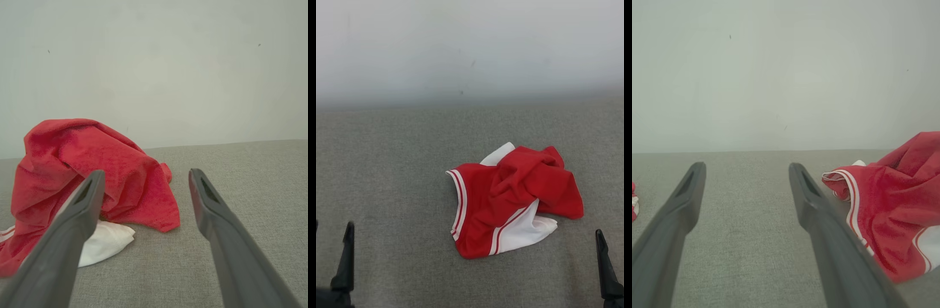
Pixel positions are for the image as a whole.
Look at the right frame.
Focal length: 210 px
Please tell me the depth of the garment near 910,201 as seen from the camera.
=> It's roughly 273 mm from the lens.
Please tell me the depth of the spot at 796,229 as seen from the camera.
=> It's roughly 270 mm from the lens.
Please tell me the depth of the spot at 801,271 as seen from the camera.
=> It's roughly 221 mm from the lens.
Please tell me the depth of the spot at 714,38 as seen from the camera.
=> It's roughly 515 mm from the lens.
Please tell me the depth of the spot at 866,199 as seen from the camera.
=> It's roughly 310 mm from the lens.
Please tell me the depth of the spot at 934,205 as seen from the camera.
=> It's roughly 252 mm from the lens.
